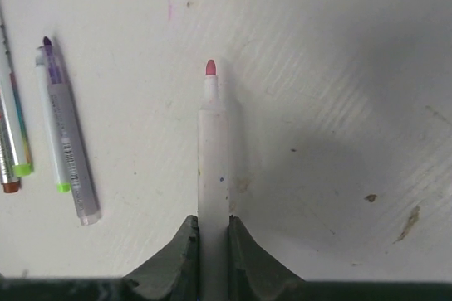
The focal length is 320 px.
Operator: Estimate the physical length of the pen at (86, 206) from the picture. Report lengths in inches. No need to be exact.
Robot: 4
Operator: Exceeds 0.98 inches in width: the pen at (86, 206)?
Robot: no
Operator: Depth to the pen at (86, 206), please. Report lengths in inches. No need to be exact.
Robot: 7
